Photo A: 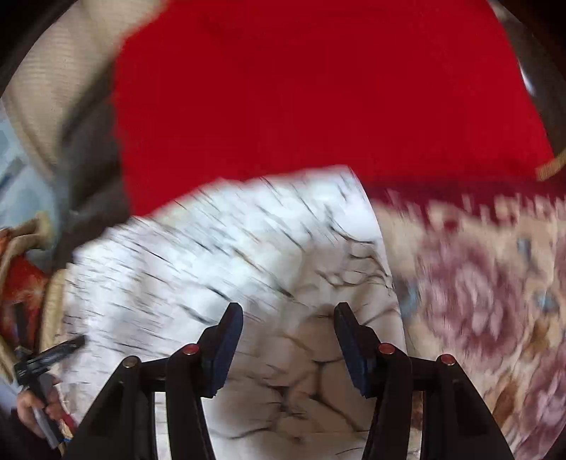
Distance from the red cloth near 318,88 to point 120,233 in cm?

Approx. 32.9 cm

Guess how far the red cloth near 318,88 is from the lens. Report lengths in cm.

Approx. 20.4 cm

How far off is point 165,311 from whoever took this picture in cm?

Approx. 17.4 cm

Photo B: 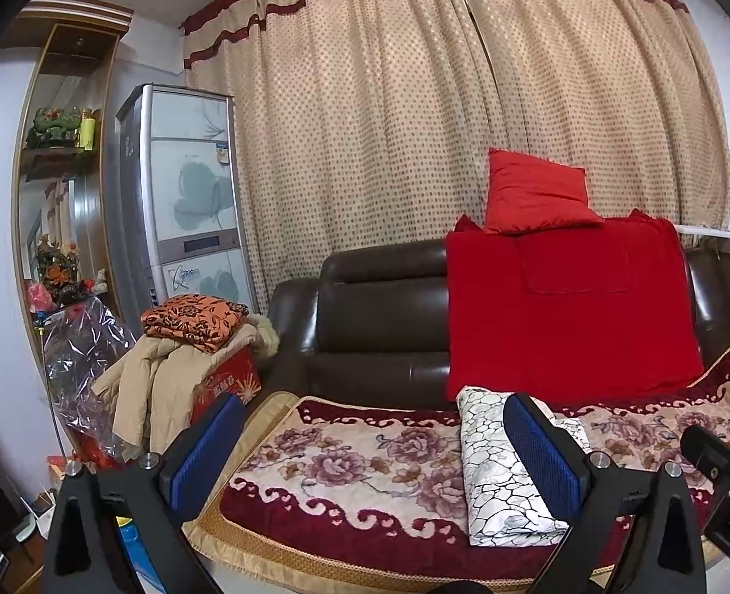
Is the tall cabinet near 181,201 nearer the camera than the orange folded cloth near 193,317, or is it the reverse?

The orange folded cloth

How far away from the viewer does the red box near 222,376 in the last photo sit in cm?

Approx. 80.9 cm

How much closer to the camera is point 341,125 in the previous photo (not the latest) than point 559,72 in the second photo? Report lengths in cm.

58.5 cm

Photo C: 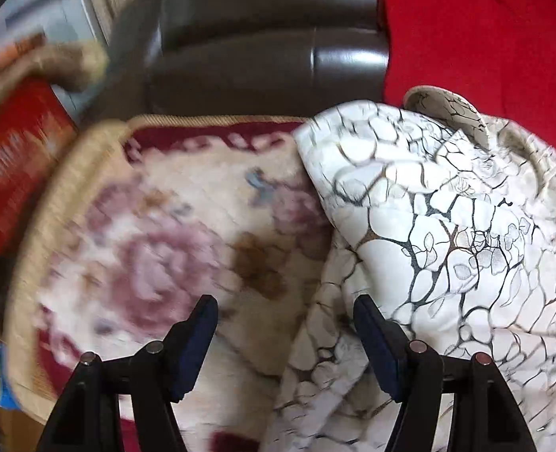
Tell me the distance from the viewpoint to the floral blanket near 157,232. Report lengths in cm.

Approx. 24.2 cm

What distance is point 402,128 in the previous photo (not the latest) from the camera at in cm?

Approx. 110.6 cm

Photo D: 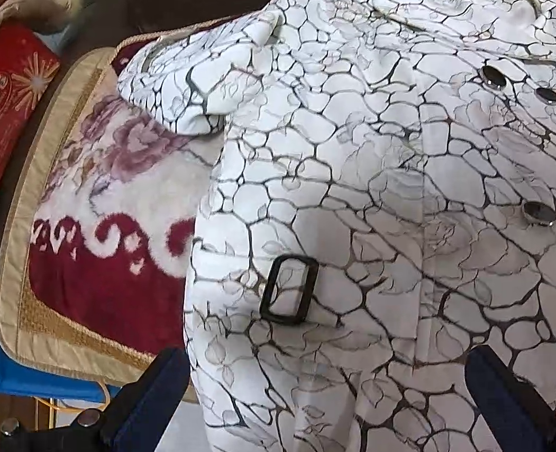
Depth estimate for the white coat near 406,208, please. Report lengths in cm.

Approx. 17.2 cm

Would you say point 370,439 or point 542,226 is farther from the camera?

Point 542,226

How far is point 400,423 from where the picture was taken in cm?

Approx. 11.8 cm

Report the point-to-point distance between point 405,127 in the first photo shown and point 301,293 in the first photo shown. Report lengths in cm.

Approx. 23.7 cm

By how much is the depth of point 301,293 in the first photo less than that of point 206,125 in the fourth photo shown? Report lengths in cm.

10.5 cm

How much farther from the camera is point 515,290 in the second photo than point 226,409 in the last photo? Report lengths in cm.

68.2 cm

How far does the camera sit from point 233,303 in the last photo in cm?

Approx. 18.7 cm

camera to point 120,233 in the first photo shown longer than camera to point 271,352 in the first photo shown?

Yes

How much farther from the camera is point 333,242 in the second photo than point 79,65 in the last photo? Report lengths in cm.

90.2 cm

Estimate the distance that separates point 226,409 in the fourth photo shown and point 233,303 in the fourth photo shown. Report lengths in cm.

Approx. 6.9 cm

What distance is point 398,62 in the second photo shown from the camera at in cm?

Approx. 102.5 cm

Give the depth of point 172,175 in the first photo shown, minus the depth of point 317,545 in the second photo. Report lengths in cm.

-18.0 cm

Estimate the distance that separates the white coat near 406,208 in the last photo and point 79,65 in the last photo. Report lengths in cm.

Approx. 61.7 cm

